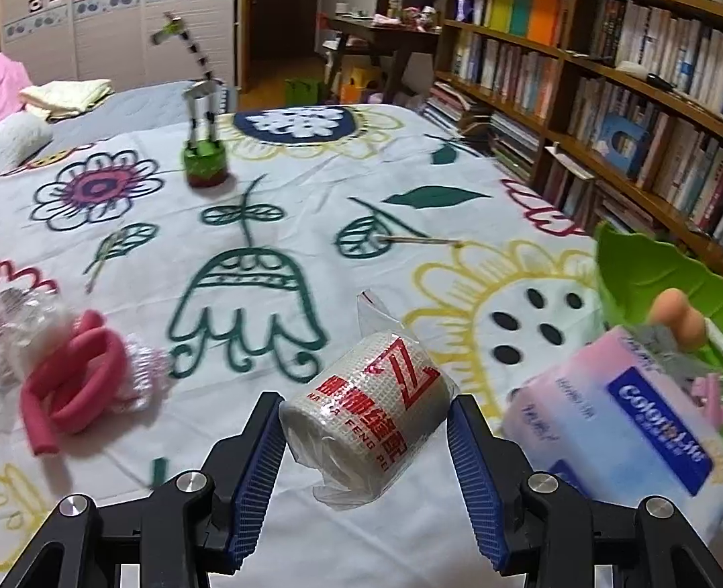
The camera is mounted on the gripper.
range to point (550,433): 16.0 centimetres
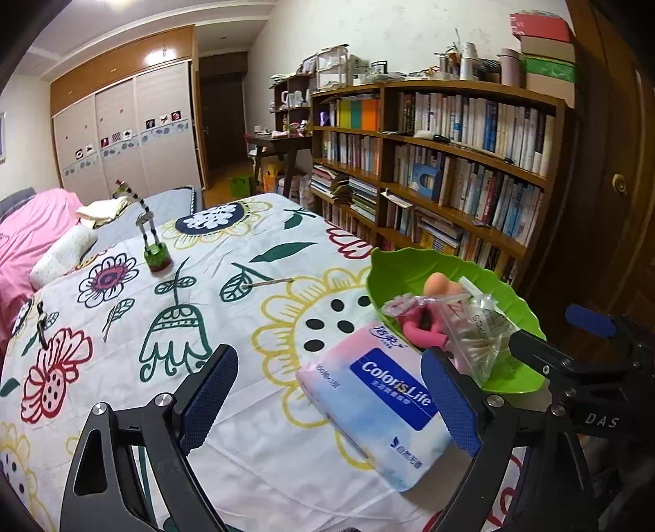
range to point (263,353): 24.4 centimetres
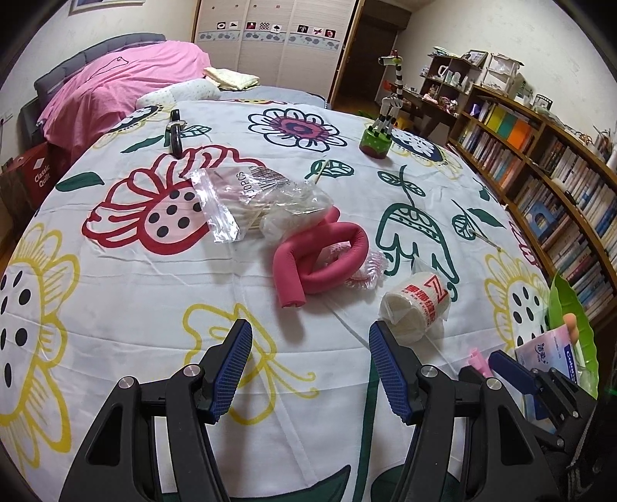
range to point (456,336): 16.3 centimetres
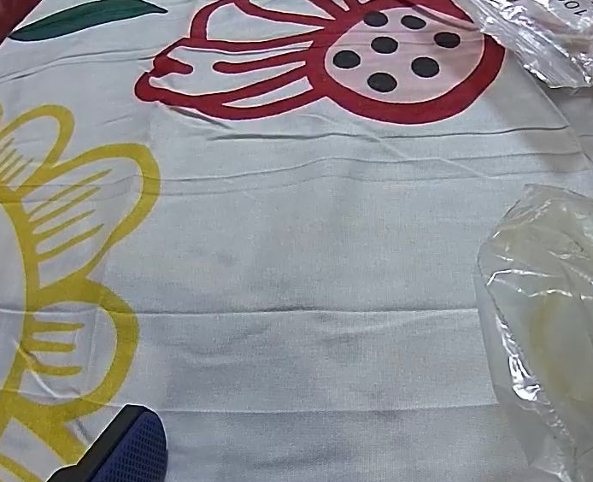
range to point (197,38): 21.6 centimetres
